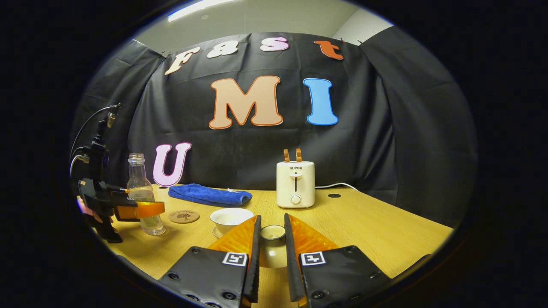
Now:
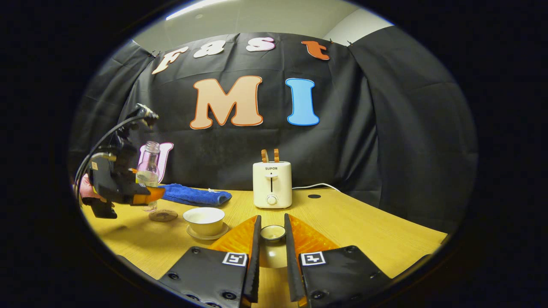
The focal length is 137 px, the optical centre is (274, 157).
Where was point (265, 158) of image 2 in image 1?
[287, 158]
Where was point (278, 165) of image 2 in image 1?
[302, 164]
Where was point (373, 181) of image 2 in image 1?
[390, 180]
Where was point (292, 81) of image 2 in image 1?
[309, 81]
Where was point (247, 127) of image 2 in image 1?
[267, 127]
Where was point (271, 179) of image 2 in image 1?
[296, 178]
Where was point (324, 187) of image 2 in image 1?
[343, 186]
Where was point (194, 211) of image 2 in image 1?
[221, 212]
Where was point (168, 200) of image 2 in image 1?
[188, 201]
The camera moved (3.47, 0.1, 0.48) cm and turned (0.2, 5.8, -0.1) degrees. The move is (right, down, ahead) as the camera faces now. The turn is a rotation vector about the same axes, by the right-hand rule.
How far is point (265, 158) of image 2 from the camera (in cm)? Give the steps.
Match in image 1: (287, 158)
Lens distortion: small
With the camera's turn undone = (287, 158) rotated by (-0.2, -5.8, 0.1) degrees = (273, 158)
Shift in x = 273 - 265 = 8 px, too small to triangulate
Depth by eye ~ 53.4 cm
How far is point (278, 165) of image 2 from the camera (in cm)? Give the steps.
Match in image 1: (302, 164)
Lens distortion: small
With the camera's turn undone = (302, 164) rotated by (-0.2, -5.8, 0.1) degrees = (288, 164)
Shift in x = 288 - 278 = 10 px
Pixels from centre = 288 - 274 = 14 px
Depth = (focal length * move right - pixels from centre * move ahead) / shift = (137 * 3.47 - 14 * 0.48) / 10 = (475.39 - 6.72) / 10 = 468.67 / 10 = 46.9 cm
